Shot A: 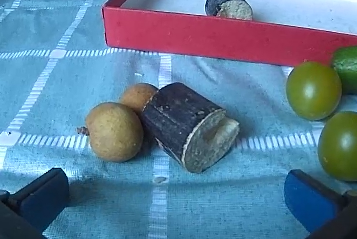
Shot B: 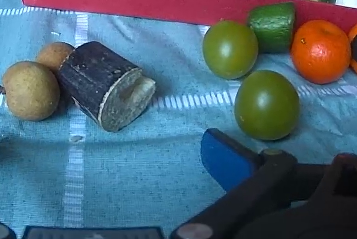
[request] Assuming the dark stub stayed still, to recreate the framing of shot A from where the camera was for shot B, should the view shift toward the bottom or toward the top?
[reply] Toward the top
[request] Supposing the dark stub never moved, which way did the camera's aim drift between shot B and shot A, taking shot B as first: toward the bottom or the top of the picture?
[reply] The top
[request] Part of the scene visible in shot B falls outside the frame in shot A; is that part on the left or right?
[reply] Right
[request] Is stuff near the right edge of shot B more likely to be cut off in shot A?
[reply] Yes
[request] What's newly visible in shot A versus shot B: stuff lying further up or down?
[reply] Up
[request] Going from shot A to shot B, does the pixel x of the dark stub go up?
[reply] No
